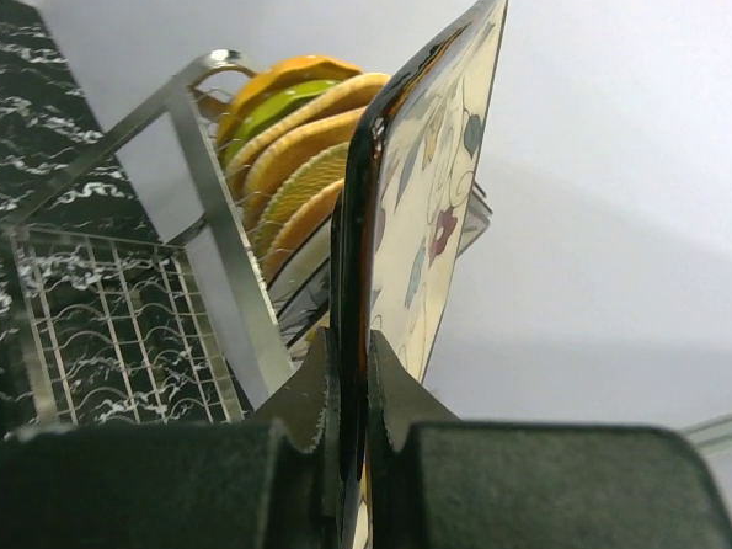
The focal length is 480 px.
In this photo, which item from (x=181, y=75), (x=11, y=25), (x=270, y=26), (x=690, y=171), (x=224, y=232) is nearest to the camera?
(x=224, y=232)

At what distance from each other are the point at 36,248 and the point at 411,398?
73.5 centimetres

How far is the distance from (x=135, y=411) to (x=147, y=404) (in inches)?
1.03

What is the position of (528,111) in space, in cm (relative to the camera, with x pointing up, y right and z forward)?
(22.5, 22.4, 66.5)

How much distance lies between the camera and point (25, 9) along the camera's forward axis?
2.786 ft

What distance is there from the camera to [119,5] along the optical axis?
32.39 inches

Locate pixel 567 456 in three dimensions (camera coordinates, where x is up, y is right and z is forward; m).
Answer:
(-0.012, 0.014, 0.033)

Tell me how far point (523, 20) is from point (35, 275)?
738mm

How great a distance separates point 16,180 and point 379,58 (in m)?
0.552

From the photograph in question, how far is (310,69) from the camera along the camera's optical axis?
0.472 m

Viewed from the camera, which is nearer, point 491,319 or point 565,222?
point 565,222

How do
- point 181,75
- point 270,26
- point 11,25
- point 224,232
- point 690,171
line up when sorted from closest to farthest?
point 224,232 → point 181,75 → point 690,171 → point 270,26 → point 11,25

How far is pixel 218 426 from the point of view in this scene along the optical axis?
34 mm

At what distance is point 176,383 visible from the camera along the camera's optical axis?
0.755 m

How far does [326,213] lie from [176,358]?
483 millimetres

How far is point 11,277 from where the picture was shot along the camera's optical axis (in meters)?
0.549

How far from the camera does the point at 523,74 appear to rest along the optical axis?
0.658m

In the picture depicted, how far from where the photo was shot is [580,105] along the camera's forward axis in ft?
2.119

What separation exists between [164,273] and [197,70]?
0.422m

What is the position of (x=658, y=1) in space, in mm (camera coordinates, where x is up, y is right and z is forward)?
(341, 367, 603)

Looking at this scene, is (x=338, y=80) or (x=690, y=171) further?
(x=690, y=171)

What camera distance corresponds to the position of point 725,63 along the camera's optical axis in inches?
23.41

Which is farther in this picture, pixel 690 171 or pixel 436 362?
pixel 436 362
